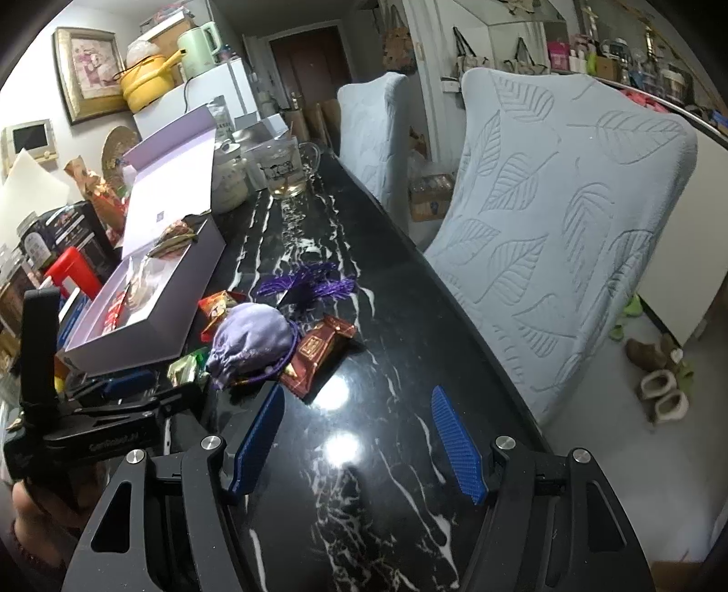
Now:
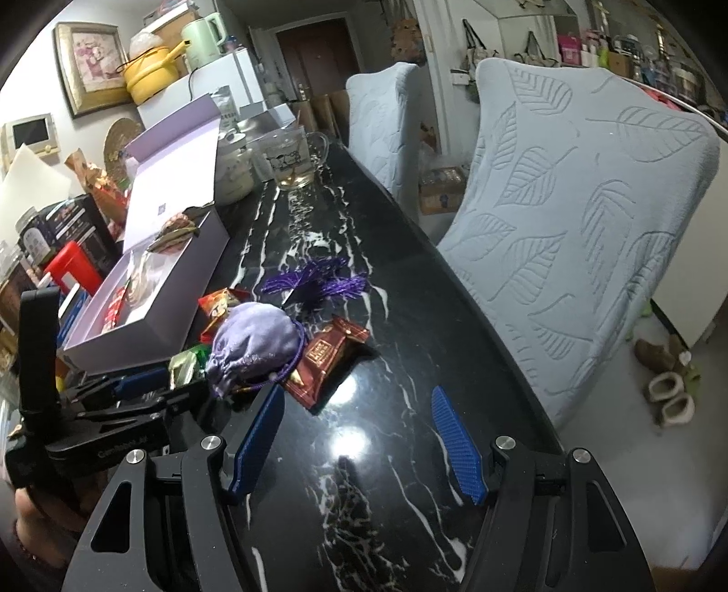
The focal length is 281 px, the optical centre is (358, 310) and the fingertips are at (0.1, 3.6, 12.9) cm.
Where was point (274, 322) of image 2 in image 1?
[270, 320]
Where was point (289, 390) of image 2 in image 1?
[284, 382]
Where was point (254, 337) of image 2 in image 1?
[252, 334]
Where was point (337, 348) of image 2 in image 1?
[327, 342]
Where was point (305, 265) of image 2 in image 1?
[297, 269]
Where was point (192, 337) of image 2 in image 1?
[192, 337]
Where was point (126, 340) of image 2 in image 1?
[127, 340]
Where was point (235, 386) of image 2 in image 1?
[234, 379]
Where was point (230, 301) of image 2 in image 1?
[228, 302]
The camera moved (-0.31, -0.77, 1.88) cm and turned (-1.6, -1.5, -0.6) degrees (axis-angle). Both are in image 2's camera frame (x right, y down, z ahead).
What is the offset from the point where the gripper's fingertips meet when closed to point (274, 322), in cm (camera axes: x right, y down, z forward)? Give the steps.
In image 1: (270, 320)
Lens distortion: small
Corrected for the turn = (270, 320) rotated by (1.6, 1.5, 0.6) degrees = (278, 311)
Disparity in y = 311 - 322 = -11 px
Pixels from centre = 311 - 310 = 1 px
Depth = (focal length * move down - pixels from centre * move ahead) / disparity = (281 * (-0.77) - 1 * 1.88) / (-11) = (-216.37 - 1.88) / (-11) = -218.25 / (-11) = 19.8 cm
Right of the camera ~ -6.1 cm
Down from the camera ~ 0.9 cm
Offset = (right, down, depth) - fingertips = (-6.1, 0.9, 19.8) - (0.1, 3.6, 12.9) = (-6.2, -2.7, 6.9) cm
Is that point where the fingertips would close? no
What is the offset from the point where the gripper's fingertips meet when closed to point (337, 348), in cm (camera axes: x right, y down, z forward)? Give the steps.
In image 1: (327, 342)
Lens distortion: small
Corrected for the turn = (327, 342) rotated by (1.6, 1.5, 0.6) degrees = (334, 334)
Disparity in y = 334 - 348 = -14 px
Pixels from centre = 334 - 310 = 24 px
Depth = (focal length * move down - pixels from centre * move ahead) / disparity = (281 * (-0.77) - 24 * 1.88) / (-14) = (-216.37 - 45.12) / (-14) = -261.49 / (-14) = 18.7 cm
Right of the camera = (x - centre x) * depth / focal length = (337 - 358) * 18.7 / 281 = -1.4 cm
Down from the camera = (y - centre y) * depth / focal length = (348 - 310) * 18.7 / 281 = 2.5 cm
Offset = (right, down, depth) - fingertips = (-1.4, 2.5, 18.7) - (0.1, 3.6, 12.9) = (-1.5, -1.1, 5.8) cm
Is that point where the fingertips would close? no
